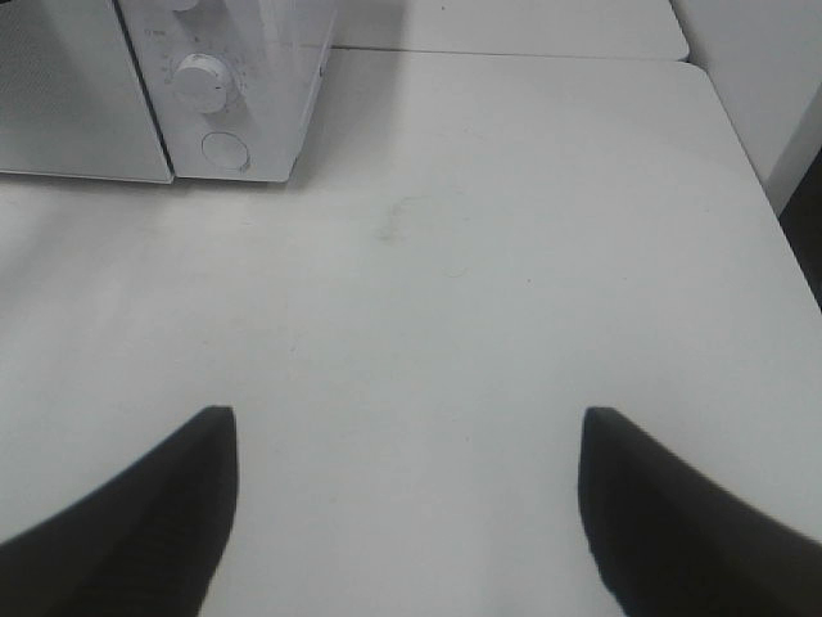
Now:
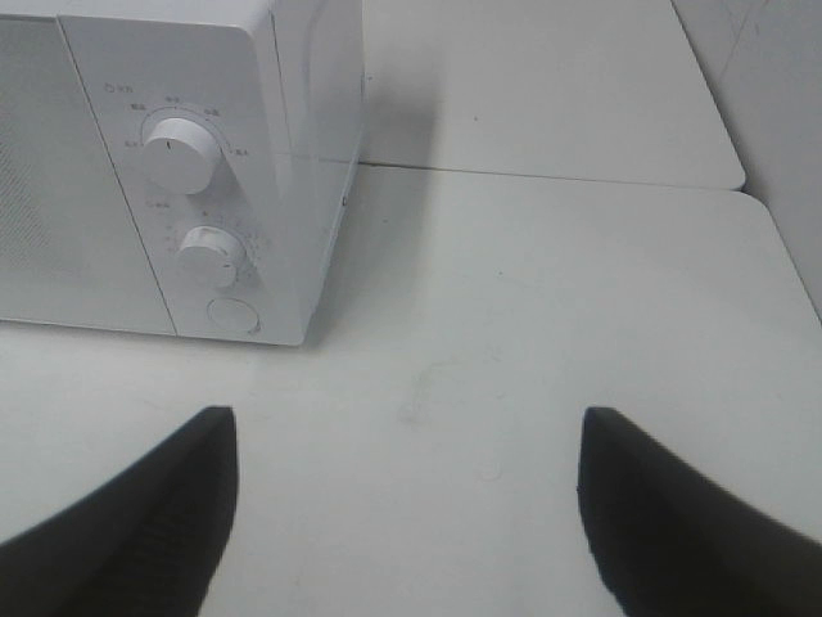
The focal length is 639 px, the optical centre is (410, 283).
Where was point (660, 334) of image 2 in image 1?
[607, 171]
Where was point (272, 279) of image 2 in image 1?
[259, 109]
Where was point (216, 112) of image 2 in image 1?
out of view
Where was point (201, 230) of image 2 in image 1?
[193, 56]
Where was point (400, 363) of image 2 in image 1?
[376, 198]
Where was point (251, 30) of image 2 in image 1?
out of view
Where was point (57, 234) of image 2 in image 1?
[65, 71]
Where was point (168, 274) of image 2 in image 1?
[166, 108]
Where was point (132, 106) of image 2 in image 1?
out of view
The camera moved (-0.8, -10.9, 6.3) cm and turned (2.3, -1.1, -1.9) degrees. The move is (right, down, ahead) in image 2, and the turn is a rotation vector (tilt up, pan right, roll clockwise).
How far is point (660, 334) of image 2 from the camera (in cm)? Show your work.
Same point in image 1: (607, 171)
Lens distortion: small
With the camera's turn undone = (607, 171) rotated by (-2.3, 1.1, 1.9) degrees = (622, 203)
Disparity in y = 203 - 334 = -131 px
Pixels from centre = 203 - 283 = -80 px
Depth = (focal length × move down - pixels from centre × move ahead) / disparity = (639 × (-10.9) - (-80) × 6.3) / (-131) = (-6965.1 - (-504)) / (-131) = -6461.1 / (-131) = 49.3 cm
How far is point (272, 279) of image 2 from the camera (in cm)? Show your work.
Same point in image 1: (259, 109)
Lens distortion: small
With the camera's turn undone = (259, 109) rotated by (-2.3, 1.1, 1.9) degrees = (279, 132)
Disparity in y = 132 - 279 = -147 px
Pixels from centre = 132 - 283 = -151 px
Depth = (focal length × move down - pixels from centre × move ahead) / disparity = (639 × (-10.9) - (-151) × 6.3) / (-147) = (-6965.1 - (-951.3)) / (-147) = -6013.8 / (-147) = 40.9 cm
